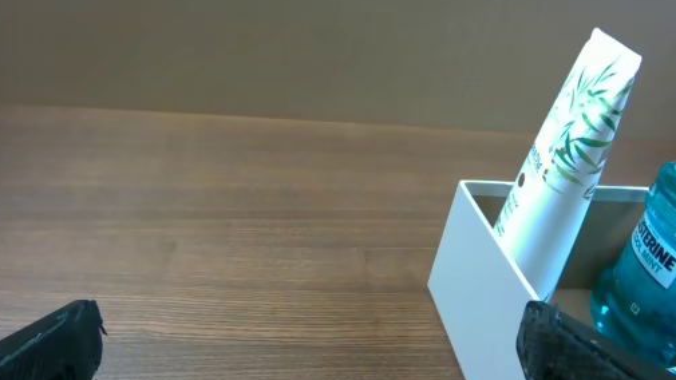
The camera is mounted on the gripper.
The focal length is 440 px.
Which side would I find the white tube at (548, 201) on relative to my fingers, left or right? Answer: Right
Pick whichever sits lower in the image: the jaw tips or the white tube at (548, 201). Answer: The jaw tips
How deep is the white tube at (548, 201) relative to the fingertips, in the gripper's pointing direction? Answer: ~128 millimetres
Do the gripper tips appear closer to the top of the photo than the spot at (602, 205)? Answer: No
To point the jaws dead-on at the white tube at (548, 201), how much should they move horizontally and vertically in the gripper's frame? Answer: Right 125 millimetres, down 44 millimetres
